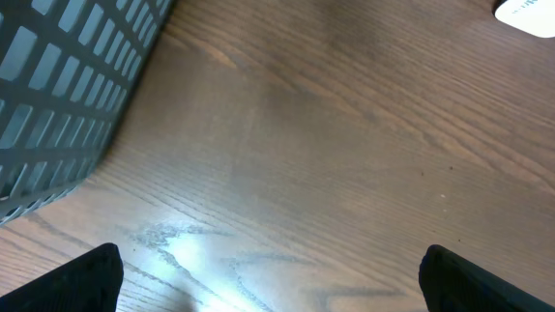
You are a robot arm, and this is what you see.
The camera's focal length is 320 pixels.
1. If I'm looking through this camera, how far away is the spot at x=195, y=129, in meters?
The depth is 0.358 m.
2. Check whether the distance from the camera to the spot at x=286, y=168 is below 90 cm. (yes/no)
yes
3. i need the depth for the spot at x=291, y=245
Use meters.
Around 0.372 m.
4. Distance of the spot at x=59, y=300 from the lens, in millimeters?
Around 72 mm.
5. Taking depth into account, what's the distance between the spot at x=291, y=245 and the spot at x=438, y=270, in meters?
Somewhere around 0.296 m.
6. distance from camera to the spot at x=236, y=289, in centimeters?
The camera is 36.5 cm from the spot at x=236, y=289.
